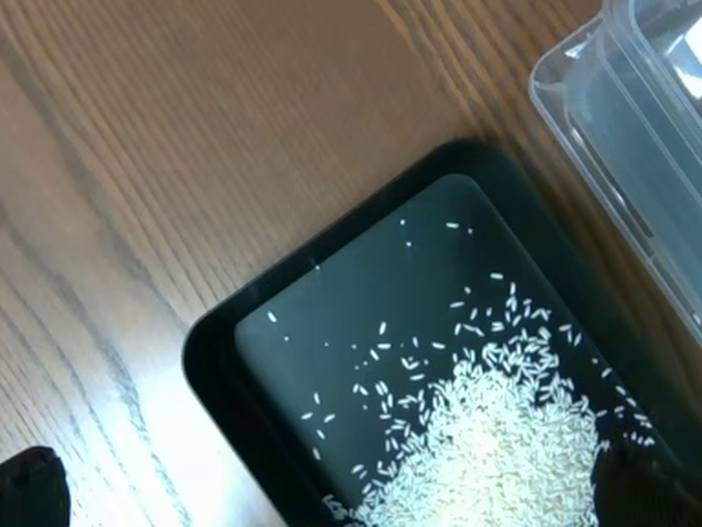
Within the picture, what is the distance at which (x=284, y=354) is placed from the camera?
0.32 metres

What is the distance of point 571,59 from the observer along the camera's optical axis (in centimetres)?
31.4

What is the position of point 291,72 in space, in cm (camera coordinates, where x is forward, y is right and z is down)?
(32.2, -3.3, -10.4)

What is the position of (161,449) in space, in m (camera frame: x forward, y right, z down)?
(0.319, -0.104, 0.101)

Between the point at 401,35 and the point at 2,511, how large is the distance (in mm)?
300

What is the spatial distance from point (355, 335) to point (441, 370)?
0.05 m

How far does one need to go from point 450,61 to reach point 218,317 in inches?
7.30

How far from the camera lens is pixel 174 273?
1.053 feet

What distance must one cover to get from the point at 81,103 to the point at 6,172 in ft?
0.19

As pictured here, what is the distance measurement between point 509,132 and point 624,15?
105 mm

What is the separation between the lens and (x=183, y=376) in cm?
32.0

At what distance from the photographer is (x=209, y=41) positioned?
1.061ft

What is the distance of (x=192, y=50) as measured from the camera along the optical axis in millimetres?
323

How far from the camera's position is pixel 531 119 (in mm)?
318

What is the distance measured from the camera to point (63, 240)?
323mm

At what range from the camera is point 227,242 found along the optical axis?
0.32 metres

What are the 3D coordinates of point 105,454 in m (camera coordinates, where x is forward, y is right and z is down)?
(0.320, -0.136, 0.105)

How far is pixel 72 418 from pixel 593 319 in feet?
0.94
